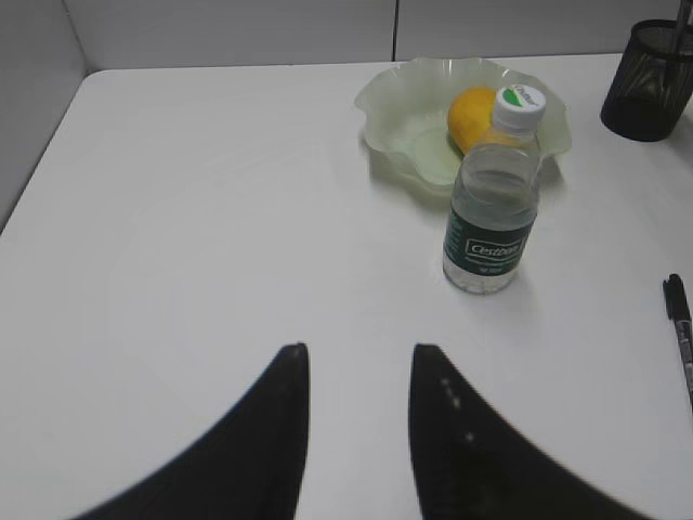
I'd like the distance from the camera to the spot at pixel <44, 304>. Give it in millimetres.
432 millimetres

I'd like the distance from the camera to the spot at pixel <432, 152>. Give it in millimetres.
567 millimetres

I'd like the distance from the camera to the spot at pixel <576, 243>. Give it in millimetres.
479 millimetres

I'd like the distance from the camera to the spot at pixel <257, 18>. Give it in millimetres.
647 millimetres

